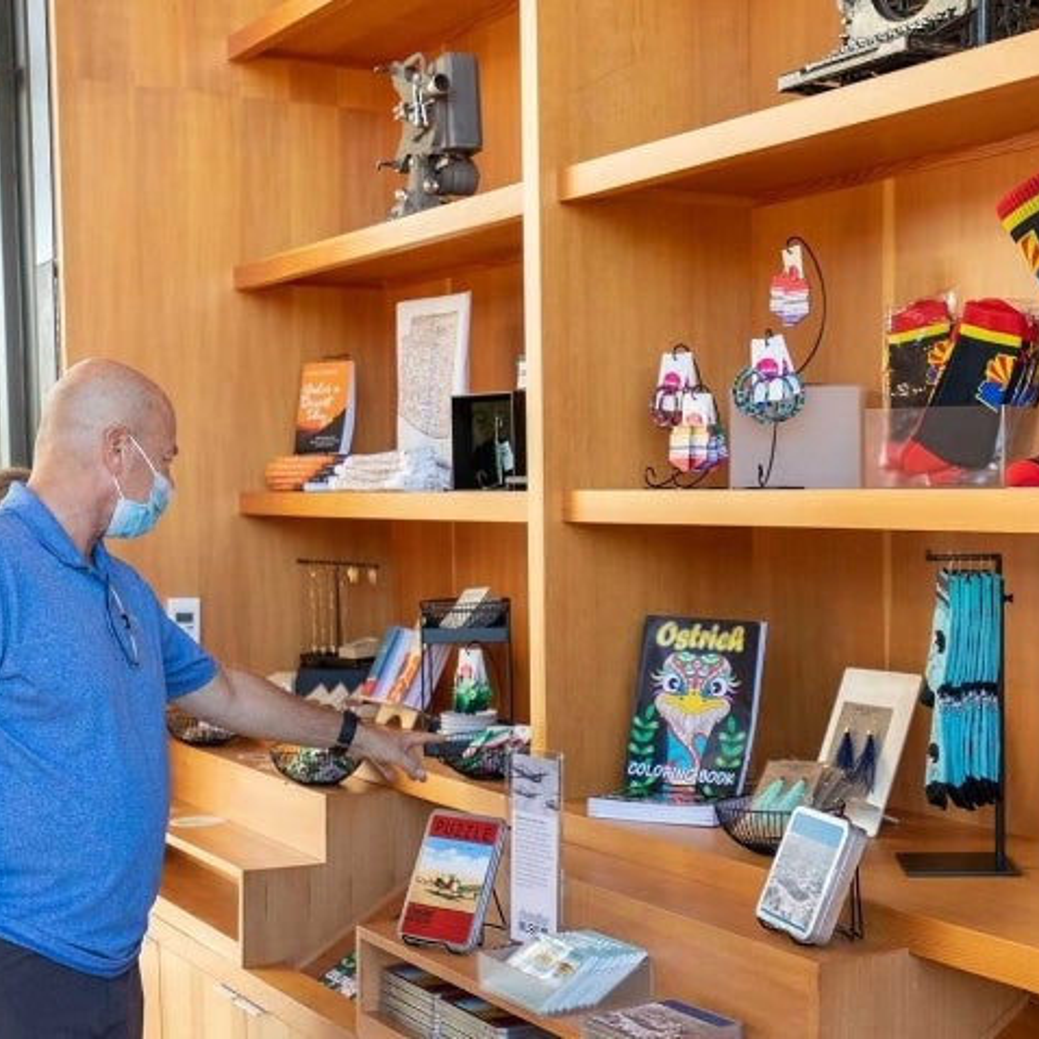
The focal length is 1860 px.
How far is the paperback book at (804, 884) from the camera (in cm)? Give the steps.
Opposite edges: (834, 814), (789, 937)
Real size ≈ 16.7 cm
Apparent size = √((834 - 789)² + (937 - 814)²) = 131 px
Distance from the camera = focal length · real size / apparent size = 1860 · 16.7 / 131 = 237.1 cm
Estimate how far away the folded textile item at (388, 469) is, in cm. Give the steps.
Opposite edges: (327, 479), (451, 475)
Real size ≈ 27.0 cm
Apparent size = √((451 - 327)² + (479 - 475)²) = 124 px
Distance from the camera = focal length · real size / apparent size = 1860 · 27.0 / 124 = 405.0 cm
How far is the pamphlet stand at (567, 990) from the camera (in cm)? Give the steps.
Opposite edges: (476, 980), (651, 978)
Real size ≈ 24.8 cm
Apparent size = √((651 - 476)² + (980 - 978)²) = 175 px
Distance from the camera = focal length · real size / apparent size = 1860 · 24.8 / 175 = 263.6 cm
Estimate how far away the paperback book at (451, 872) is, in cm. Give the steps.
Opposite edges: (466, 812), (435, 947)
Real size ≈ 22.2 cm
Apparent size = √((466 - 435)² + (947 - 812)²) = 139 px
Distance from the camera = focal length · real size / apparent size = 1860 · 22.2 / 139 = 297.1 cm
